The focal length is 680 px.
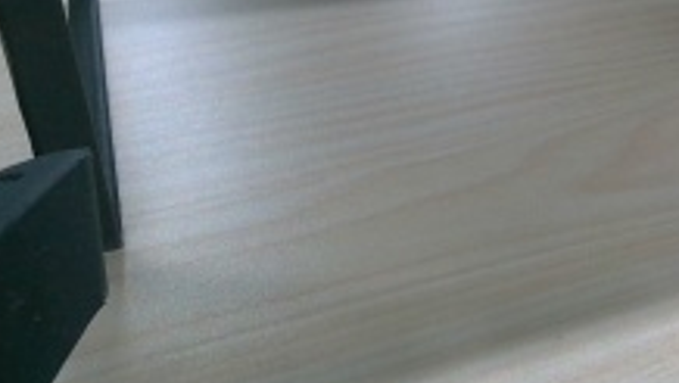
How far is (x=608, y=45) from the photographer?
0.805 feet

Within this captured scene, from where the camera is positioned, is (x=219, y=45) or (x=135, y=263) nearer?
(x=135, y=263)

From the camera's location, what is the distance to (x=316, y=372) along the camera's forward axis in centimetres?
13.4

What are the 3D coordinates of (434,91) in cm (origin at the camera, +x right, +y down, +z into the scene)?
(3.1, -3.2, 21.5)

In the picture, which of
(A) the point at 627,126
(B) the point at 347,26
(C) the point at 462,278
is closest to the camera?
(C) the point at 462,278

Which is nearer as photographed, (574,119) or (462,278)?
(462,278)

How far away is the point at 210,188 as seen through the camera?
0.175 metres

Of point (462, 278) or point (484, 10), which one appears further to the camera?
point (484, 10)

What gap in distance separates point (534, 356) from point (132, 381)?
0.254 feet

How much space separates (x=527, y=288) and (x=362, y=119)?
74 millimetres

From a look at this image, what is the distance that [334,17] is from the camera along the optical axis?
0.846ft

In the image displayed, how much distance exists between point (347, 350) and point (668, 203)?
0.096m

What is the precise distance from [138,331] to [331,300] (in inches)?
1.56

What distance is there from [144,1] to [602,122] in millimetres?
177

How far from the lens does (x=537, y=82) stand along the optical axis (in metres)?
0.222

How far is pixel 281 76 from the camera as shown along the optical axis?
0.221 m

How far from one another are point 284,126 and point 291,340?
77 millimetres

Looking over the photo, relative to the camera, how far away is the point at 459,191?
17.6 cm

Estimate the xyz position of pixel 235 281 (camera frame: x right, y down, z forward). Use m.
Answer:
(-0.023, 0.019, 0.151)

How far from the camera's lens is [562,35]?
250 millimetres

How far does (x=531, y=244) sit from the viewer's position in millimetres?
162

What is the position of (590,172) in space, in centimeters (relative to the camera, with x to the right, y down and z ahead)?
(6.9, -0.5, 18.4)

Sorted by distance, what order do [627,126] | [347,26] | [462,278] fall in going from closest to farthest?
[462,278]
[627,126]
[347,26]
